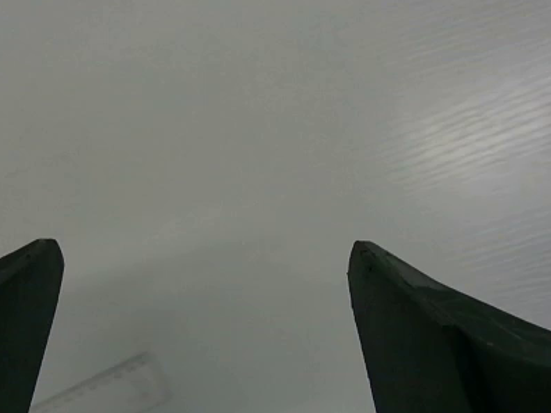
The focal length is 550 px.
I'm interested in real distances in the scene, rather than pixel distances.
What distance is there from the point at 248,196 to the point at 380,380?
0.221 meters

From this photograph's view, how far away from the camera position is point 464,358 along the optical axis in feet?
0.271

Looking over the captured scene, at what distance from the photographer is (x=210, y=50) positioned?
342 mm

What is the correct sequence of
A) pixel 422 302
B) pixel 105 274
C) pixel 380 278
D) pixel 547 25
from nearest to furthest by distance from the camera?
pixel 422 302, pixel 380 278, pixel 547 25, pixel 105 274

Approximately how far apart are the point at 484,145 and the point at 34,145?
286mm

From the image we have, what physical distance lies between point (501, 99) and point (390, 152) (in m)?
0.068

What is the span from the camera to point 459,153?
1.057 feet

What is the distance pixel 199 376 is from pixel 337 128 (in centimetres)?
17.5

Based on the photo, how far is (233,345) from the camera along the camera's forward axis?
33.8cm

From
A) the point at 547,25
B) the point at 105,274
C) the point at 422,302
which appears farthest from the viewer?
the point at 105,274

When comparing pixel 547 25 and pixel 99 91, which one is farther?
pixel 99 91

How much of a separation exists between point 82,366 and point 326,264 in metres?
0.173

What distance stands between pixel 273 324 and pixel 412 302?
239mm

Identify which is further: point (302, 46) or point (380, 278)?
point (302, 46)

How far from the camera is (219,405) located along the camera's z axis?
339mm

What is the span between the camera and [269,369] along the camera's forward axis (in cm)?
33.5

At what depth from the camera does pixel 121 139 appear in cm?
34.9

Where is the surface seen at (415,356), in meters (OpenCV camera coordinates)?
(0.025, 0.028, 0.103)

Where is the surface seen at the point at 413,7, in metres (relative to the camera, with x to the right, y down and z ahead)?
(0.081, -0.118, 0.326)

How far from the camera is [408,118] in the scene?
0.326 meters

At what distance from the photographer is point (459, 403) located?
8.5 cm

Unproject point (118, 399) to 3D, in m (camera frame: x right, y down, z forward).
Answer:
(-0.102, 0.125, 0.347)
